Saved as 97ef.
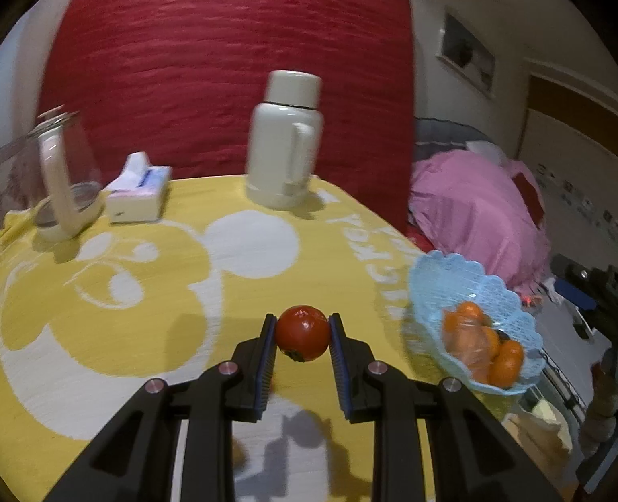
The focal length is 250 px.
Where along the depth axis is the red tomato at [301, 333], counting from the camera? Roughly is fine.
It's roughly 11 cm from the lens.
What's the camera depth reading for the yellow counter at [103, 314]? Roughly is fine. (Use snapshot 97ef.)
I'd estimate 19 cm.
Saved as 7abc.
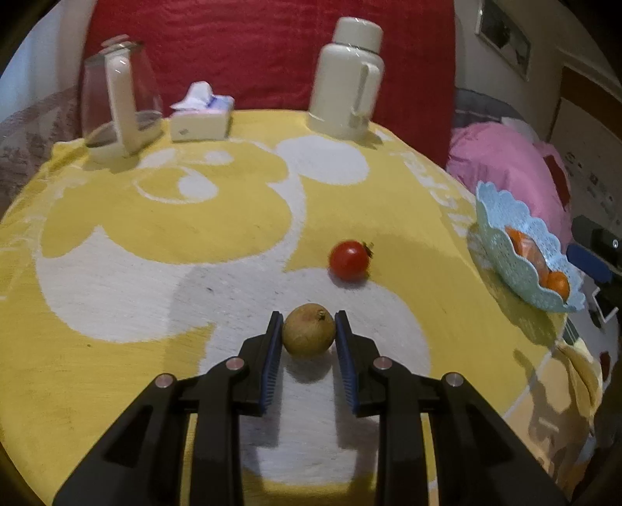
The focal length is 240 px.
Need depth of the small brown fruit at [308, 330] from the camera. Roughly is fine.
Its depth is about 11 cm.
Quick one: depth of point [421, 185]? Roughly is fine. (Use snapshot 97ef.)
Around 133 cm.
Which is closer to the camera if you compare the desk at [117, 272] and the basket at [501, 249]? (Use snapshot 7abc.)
That's the desk.
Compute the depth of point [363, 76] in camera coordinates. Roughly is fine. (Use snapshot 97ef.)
Its depth is about 92 cm.
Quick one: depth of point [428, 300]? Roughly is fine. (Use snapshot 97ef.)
I'd say 29 cm.
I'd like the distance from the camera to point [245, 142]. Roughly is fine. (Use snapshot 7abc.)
32 cm or so.
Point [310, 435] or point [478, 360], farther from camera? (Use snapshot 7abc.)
Point [478, 360] lies farther out.
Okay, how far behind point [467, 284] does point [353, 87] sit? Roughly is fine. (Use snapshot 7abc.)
14 cm more distance.
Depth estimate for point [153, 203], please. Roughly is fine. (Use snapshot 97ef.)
I'd say 32 cm.
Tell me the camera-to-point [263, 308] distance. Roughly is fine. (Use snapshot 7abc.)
Around 15 cm.
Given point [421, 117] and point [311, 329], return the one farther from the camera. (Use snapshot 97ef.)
The more distant is point [421, 117].
